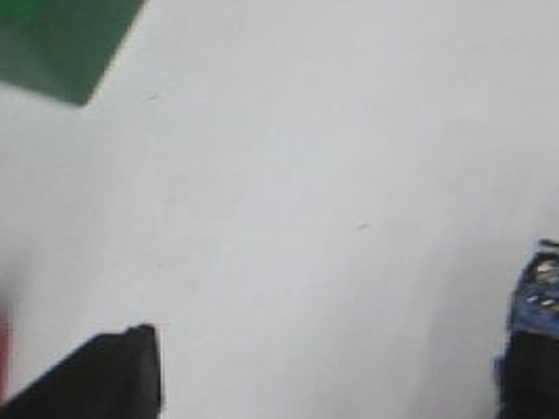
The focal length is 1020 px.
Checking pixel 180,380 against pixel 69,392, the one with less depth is pixel 69,392.
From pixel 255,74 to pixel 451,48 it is 0.062 m.
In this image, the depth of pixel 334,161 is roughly 0.310 m.
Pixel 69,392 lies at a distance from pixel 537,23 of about 0.248 m.
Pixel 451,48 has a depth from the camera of 0.316 m.
